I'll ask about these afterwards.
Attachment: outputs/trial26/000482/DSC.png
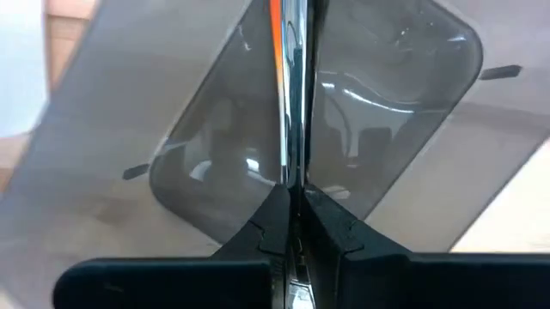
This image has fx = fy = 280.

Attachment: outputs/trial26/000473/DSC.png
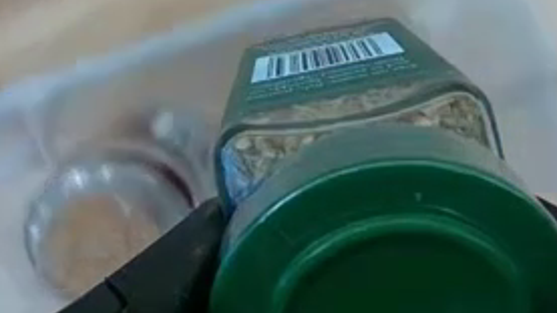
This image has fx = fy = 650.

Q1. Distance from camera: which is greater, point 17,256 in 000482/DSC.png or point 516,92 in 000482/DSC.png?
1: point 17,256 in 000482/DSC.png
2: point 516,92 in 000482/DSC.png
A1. 1

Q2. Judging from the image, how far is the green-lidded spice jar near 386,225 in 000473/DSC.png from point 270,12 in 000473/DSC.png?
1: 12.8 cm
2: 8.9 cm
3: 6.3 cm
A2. 1

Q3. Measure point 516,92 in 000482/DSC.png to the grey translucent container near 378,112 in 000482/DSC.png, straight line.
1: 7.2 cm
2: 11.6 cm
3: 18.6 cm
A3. 1

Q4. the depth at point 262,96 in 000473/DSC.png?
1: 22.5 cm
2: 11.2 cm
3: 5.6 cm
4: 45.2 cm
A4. 2

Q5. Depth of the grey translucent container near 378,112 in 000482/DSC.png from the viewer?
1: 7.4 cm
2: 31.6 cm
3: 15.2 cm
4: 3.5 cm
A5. 3

